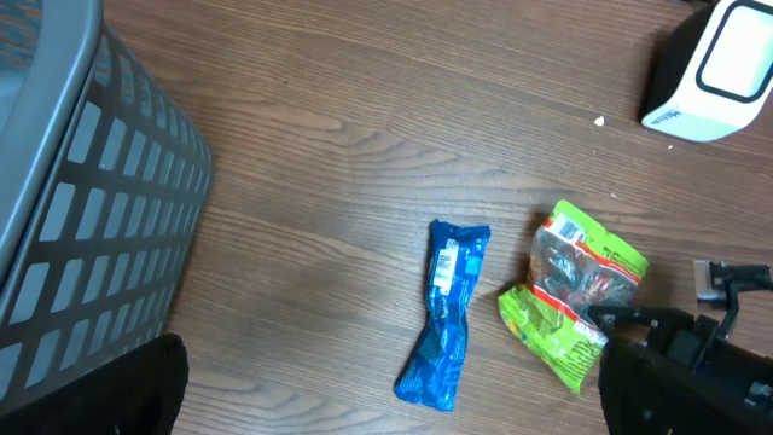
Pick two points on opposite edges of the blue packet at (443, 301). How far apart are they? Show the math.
Real size: about 17.8 cm
Edges: (422, 403), (460, 228)
Size in the image = sqrt((460 - 422)^2 + (403 - 228)^2) = 179 px
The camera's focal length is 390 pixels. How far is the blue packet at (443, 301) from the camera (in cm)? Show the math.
Depth = focal length * real size / size in the image = 390 * 17.8 / 179 = 38.8 cm
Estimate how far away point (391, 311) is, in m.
0.411
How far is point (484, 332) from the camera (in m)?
0.418
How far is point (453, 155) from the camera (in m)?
0.424
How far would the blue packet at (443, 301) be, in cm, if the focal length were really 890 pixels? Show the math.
Depth = focal length * real size / size in the image = 890 * 17.8 / 179 = 88.5 cm
